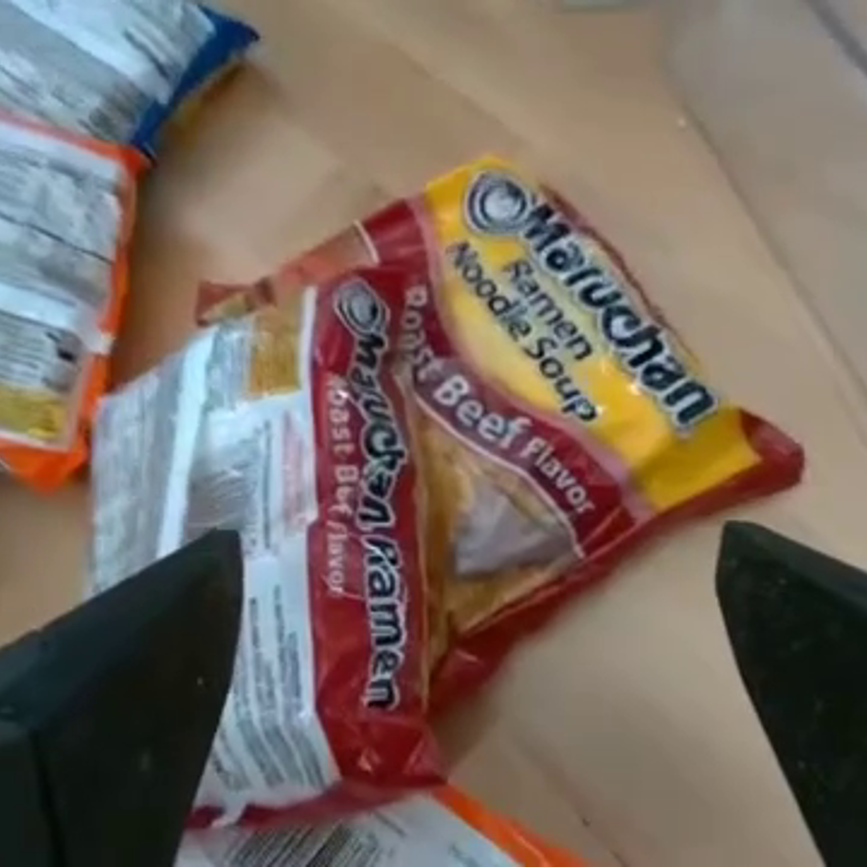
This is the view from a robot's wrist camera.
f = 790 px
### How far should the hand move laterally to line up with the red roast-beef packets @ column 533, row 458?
right: 1.9 centimetres

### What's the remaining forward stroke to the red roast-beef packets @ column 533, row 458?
7.7 centimetres

